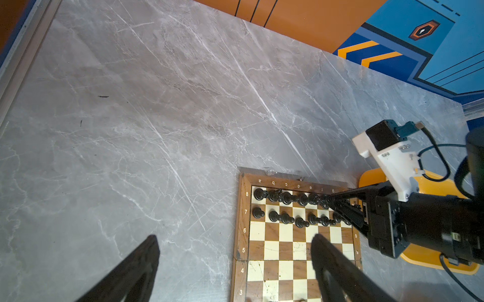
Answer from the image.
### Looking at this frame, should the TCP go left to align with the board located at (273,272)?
Nope.

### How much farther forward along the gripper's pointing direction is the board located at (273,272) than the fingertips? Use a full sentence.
Looking down the gripper's axis, the fingertips are behind the board located at (273,272) by 0.090 metres.

